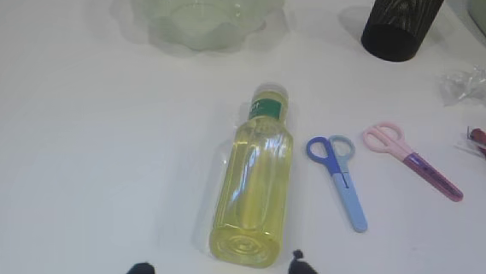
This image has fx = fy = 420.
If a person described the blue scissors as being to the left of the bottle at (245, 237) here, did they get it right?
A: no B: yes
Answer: A
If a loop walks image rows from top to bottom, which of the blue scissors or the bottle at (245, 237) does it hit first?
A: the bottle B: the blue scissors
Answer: B
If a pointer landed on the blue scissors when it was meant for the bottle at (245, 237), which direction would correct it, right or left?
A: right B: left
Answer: B
